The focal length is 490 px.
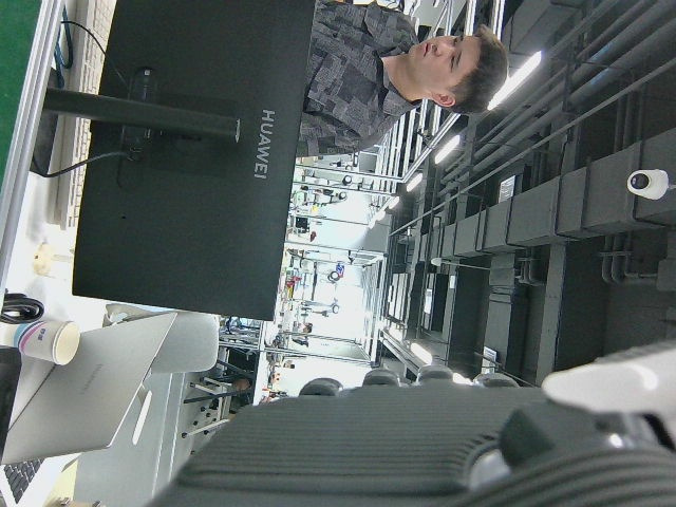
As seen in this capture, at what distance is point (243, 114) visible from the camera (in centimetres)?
74.8

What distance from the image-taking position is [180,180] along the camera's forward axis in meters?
0.746

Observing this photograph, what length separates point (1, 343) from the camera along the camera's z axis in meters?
0.737

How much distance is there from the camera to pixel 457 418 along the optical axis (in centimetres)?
9.7

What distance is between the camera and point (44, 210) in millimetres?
783

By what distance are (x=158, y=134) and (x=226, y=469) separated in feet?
2.426

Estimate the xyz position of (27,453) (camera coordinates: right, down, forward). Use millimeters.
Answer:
(-483, 305, 754)

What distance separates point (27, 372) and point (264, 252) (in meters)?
0.447

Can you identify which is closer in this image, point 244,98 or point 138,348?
point 244,98

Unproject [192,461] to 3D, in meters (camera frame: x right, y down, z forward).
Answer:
(-0.026, 0.037, 0.088)

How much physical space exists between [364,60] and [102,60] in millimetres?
638

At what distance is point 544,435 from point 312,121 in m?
1.244

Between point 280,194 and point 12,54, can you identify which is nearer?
point 12,54

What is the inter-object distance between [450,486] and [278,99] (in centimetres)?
73.4

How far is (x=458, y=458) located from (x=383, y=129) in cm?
130.8

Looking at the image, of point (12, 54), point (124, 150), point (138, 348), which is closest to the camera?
point (12, 54)

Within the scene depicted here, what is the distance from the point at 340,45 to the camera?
1240 millimetres

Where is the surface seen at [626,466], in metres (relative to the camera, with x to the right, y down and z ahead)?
(0.038, 0.028, 0.065)

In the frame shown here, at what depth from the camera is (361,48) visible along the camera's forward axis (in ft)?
4.115

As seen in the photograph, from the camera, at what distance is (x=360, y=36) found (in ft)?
4.134

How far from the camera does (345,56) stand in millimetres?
1243

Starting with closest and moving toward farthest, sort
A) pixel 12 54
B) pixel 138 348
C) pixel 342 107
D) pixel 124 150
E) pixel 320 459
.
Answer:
1. pixel 320 459
2. pixel 12 54
3. pixel 124 150
4. pixel 138 348
5. pixel 342 107

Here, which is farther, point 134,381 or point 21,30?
point 134,381
